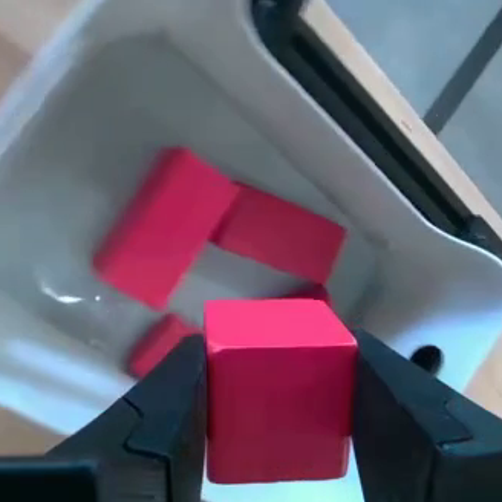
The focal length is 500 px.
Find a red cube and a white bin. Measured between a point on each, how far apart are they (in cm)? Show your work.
Red cube: pixel (159, 236), depth ≈ 20.1 cm
White bin: pixel (152, 77), depth ≈ 21.2 cm
Difference in the image plane ≈ 6.9 cm
Depth difference = 21.2 − 20.1 = 1.1 cm
Total distance = √(difference in the image plane² + depth difference²) = √(6.9² + 1.1²) = 7.0 cm
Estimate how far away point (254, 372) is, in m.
0.09
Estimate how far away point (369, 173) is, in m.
0.20
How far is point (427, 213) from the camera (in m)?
0.26
